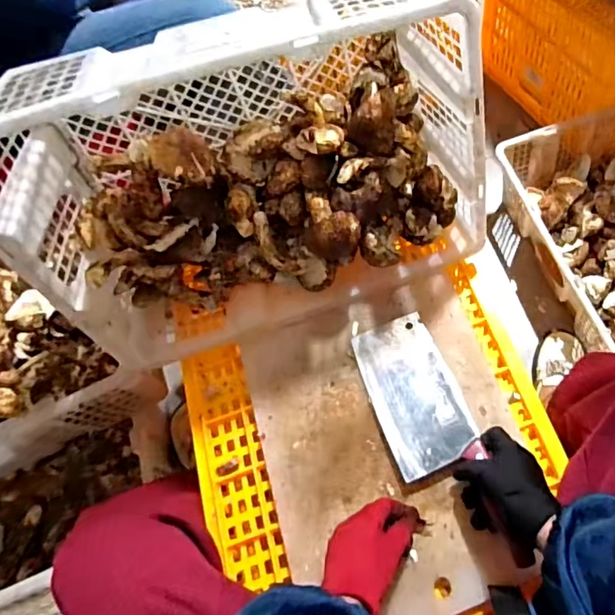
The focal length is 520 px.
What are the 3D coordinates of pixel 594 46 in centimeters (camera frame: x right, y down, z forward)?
(52.9, -48.3, 83.0)

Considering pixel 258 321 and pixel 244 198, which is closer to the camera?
pixel 244 198

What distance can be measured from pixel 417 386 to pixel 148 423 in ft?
1.410

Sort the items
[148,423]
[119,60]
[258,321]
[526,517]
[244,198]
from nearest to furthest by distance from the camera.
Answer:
1. [526,517]
2. [119,60]
3. [244,198]
4. [258,321]
5. [148,423]

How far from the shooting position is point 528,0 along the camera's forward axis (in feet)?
2.939

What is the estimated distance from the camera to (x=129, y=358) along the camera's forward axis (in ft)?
2.312

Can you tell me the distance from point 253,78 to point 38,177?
240mm

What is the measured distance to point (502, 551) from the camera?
54.5 centimetres

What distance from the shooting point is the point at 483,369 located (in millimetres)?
629

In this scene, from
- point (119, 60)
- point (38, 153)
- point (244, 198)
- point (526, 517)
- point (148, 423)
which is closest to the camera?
point (526, 517)

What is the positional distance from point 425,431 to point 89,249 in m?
0.435

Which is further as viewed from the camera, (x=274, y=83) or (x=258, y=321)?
(x=258, y=321)

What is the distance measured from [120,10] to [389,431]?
2.157 feet

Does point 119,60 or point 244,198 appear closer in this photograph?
point 119,60

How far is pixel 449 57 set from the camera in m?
0.495

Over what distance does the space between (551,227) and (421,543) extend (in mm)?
638

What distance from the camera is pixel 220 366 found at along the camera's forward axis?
72.0 centimetres

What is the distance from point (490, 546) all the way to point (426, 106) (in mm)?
511

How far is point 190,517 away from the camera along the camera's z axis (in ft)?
2.205

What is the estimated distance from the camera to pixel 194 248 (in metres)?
0.695

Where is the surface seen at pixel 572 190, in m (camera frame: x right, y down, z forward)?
(0.508, -0.223, 0.897)

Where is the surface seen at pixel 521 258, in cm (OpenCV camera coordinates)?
(43.2, -9.9, 97.8)

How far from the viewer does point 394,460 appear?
60.3 cm
